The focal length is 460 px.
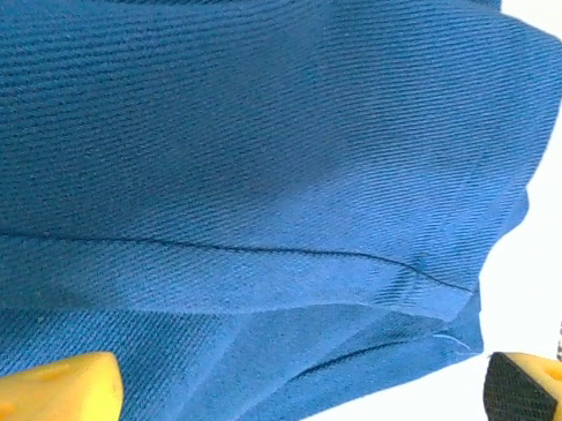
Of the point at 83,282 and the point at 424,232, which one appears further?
the point at 424,232

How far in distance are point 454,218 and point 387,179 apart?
0.106 ft

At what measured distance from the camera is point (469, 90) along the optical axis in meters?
0.133

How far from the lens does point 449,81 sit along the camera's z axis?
0.426 ft

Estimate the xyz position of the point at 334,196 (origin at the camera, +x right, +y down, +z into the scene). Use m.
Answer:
(0.015, -0.004, 0.130)

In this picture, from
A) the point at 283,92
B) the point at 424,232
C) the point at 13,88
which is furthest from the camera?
the point at 424,232

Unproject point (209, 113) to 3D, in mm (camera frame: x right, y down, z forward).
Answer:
(-16, -21, 101)

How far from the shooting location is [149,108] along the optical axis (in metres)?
0.092

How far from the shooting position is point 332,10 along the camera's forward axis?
4.47 inches

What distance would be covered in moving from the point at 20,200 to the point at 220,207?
0.136ft

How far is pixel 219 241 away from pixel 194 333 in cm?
2.9

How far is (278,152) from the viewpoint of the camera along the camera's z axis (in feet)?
0.377

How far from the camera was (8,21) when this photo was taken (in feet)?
0.253

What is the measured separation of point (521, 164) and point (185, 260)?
0.113 meters

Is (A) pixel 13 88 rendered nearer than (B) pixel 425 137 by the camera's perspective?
Yes

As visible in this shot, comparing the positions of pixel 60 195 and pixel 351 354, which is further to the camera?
pixel 351 354

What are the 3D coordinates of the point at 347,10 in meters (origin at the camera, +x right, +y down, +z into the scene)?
(0.017, -0.052, 0.115)

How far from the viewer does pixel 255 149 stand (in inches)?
4.37

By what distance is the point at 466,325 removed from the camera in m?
0.204

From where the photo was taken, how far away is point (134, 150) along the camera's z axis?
9.4 cm

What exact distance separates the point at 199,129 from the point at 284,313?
0.075m

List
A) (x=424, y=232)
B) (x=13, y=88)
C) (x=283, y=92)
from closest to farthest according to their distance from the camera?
(x=13, y=88), (x=283, y=92), (x=424, y=232)

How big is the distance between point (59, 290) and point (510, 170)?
136 millimetres
